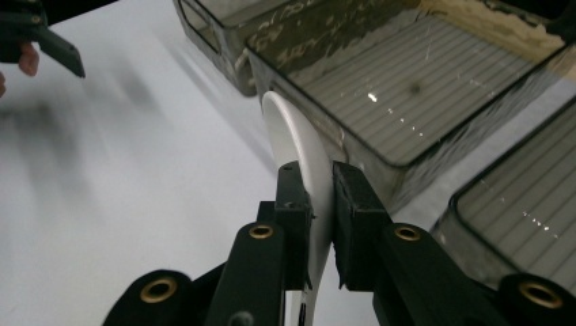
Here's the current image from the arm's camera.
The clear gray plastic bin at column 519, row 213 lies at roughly 8.0 inches from the camera.
